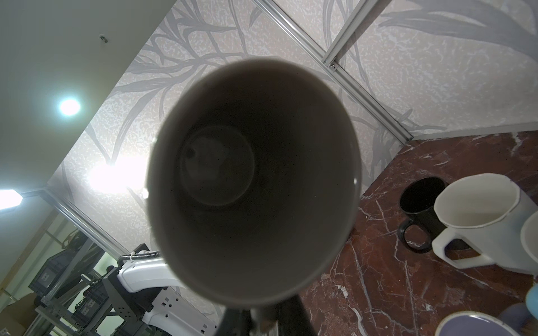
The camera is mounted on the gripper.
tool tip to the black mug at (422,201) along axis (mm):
244
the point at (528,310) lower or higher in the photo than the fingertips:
lower
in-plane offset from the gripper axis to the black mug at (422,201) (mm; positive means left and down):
-322, 135
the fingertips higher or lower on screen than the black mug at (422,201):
lower
